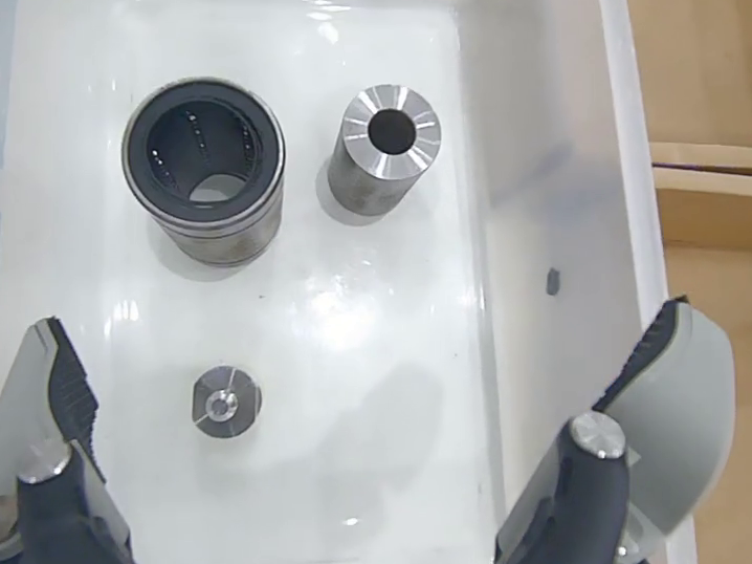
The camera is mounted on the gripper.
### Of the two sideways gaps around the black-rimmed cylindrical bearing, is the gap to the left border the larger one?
no

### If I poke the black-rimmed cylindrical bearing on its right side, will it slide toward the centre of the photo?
no

